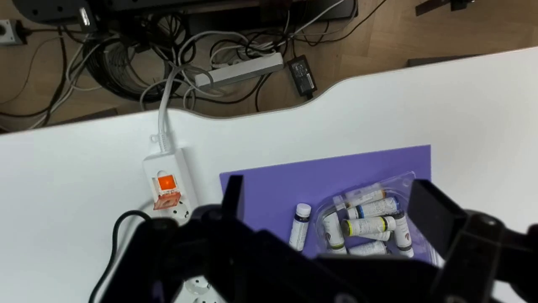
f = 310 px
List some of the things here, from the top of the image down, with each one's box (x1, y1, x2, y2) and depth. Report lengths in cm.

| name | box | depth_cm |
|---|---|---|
| white power strip | [195, 53, 284, 88] | 106.2 |
| black power adapter | [287, 55, 317, 100] | 110.4 |
| white cable | [158, 67, 184, 153] | 43.8 |
| purple mat | [220, 146, 431, 258] | 48.3 |
| white power strip | [143, 148, 200, 225] | 43.5 |
| clear plastic container | [313, 171, 438, 265] | 47.3 |
| small white bottle | [289, 203, 311, 252] | 47.4 |

